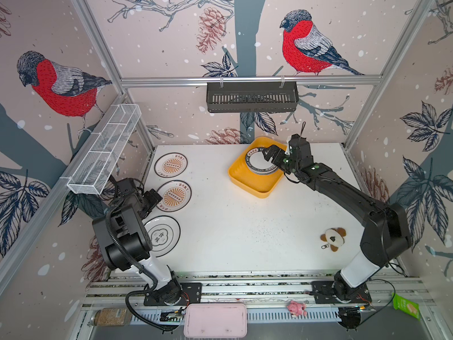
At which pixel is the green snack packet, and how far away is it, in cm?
(413, 308), 70.3 cm
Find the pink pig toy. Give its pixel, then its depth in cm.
(296, 309), 69.0 cm
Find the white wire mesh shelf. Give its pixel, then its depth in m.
(105, 144), 0.808 m
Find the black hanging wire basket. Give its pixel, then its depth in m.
(221, 97), 0.951 m
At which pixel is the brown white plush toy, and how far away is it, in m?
(334, 237), 0.844 m
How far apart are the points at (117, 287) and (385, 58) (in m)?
1.427
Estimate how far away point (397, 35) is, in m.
0.823
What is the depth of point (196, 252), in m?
0.850
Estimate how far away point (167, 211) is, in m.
0.949
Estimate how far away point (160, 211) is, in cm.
94.9
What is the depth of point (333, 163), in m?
1.149
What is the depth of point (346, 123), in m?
1.163
